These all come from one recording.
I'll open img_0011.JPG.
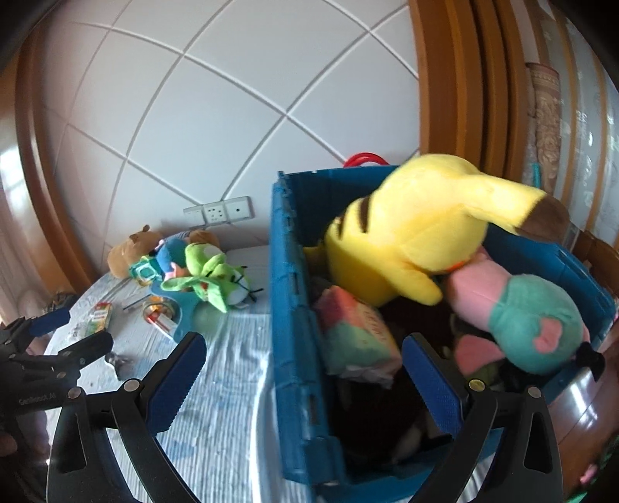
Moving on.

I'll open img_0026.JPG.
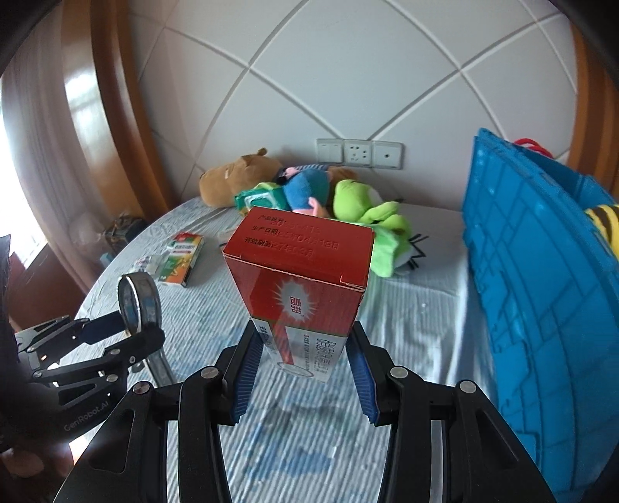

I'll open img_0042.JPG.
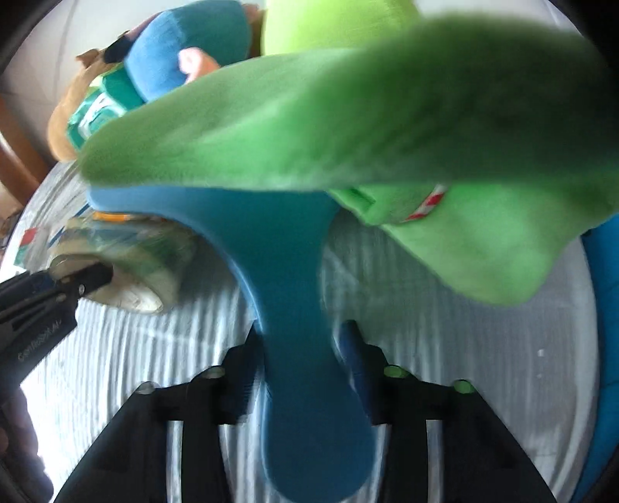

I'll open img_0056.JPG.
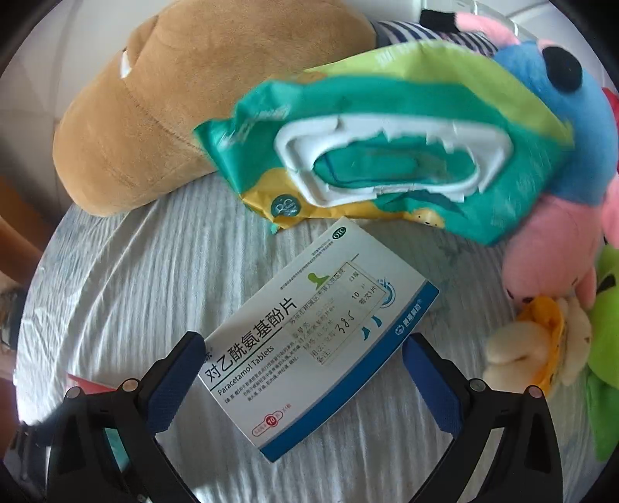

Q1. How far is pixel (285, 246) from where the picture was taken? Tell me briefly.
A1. 5.9 in.

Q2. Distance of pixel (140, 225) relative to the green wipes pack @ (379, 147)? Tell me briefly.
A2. They're about 7.7 in apart.

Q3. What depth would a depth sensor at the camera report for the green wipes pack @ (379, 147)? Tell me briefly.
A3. That's 3.3 in.

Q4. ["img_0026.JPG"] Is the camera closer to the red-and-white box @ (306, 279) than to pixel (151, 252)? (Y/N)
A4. Y

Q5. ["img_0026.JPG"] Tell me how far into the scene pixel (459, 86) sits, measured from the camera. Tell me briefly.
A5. It's about 16.0 in away.

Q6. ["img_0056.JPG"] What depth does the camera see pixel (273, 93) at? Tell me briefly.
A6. 2.5 in, roughly.

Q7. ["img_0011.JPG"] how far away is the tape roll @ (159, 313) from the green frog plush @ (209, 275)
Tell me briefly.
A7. They're about 8.0 in apart.

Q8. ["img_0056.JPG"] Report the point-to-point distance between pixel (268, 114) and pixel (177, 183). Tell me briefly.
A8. approx 4.7 in

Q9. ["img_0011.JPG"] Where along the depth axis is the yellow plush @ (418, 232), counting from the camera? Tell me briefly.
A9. The depth is 7.9 in.

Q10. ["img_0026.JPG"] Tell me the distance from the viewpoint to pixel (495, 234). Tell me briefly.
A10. It's roughly 11.1 in from the lens.

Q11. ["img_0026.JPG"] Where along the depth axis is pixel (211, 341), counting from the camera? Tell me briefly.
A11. That's 16.1 in.

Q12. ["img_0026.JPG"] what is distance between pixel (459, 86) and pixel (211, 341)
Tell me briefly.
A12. ~34.1 in

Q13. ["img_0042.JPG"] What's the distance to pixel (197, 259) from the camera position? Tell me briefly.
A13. The camera is 5.9 in from pixel (197, 259).

